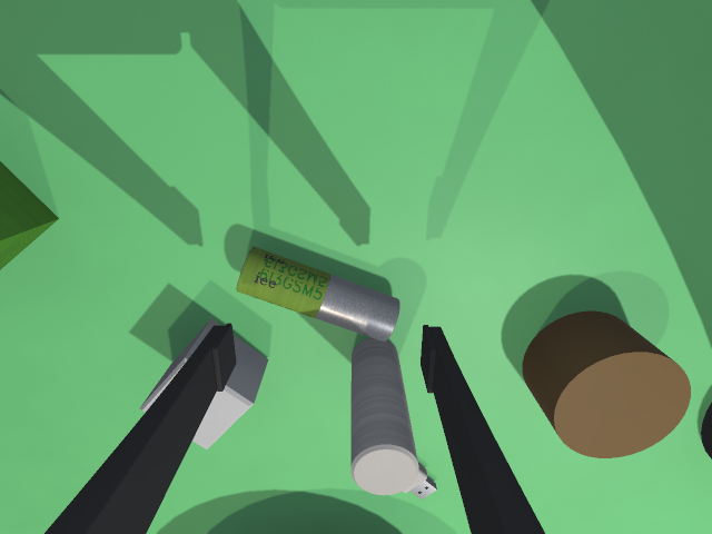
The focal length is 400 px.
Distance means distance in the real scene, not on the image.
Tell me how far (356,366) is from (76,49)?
17.1 centimetres

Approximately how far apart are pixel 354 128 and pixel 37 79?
12.5 centimetres

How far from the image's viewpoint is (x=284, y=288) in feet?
0.545

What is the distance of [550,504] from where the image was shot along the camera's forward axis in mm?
245

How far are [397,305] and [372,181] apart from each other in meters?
0.055

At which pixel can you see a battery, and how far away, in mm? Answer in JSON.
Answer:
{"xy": [318, 294], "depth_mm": 168}

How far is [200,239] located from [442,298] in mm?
116

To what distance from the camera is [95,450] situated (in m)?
0.226

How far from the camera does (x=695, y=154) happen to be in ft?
0.548

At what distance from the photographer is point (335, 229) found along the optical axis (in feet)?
0.585

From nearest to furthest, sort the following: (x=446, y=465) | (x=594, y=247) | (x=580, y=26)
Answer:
(x=580, y=26) < (x=594, y=247) < (x=446, y=465)

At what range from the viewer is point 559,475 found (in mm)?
236

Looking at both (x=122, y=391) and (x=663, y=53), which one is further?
(x=122, y=391)

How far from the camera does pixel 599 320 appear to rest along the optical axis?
0.609ft

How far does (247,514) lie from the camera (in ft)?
0.807

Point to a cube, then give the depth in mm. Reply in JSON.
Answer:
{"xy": [225, 401], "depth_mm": 170}

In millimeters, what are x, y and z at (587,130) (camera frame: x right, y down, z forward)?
(96, -56, 163)

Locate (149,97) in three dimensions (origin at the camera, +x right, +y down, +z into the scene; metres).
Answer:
(-0.082, -0.067, 0.158)

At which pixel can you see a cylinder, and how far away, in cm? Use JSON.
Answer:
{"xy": [381, 421], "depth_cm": 14.5}

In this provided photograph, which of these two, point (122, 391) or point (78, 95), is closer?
point (78, 95)
